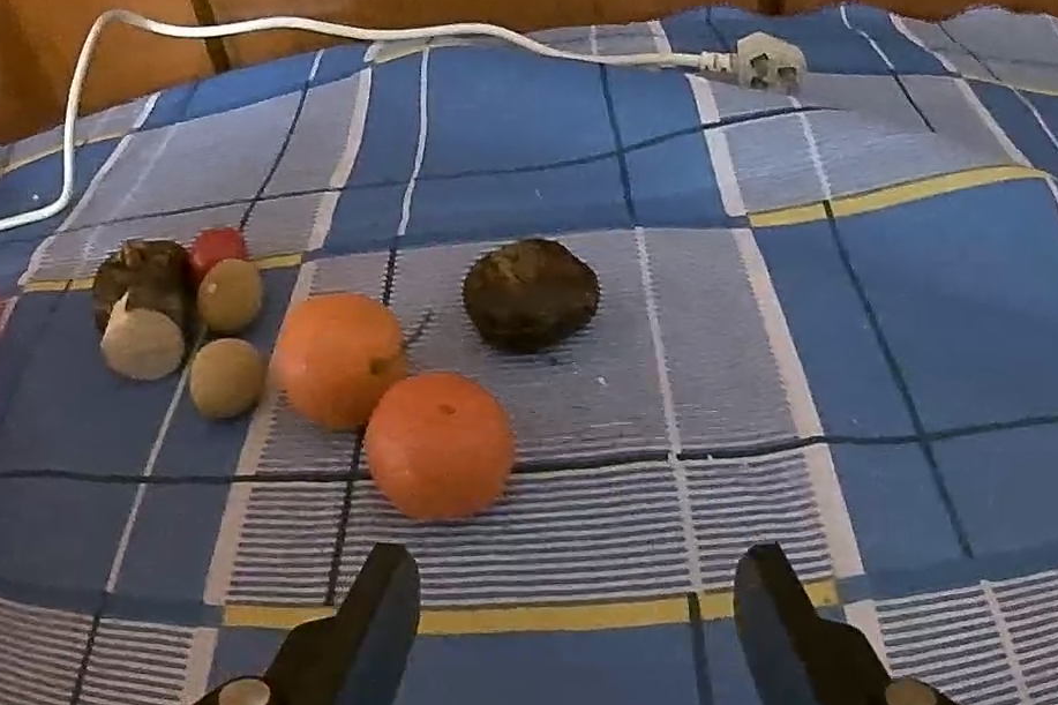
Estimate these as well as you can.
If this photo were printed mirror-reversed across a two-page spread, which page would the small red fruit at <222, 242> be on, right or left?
Right.
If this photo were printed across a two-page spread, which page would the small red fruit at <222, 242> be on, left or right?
Left.
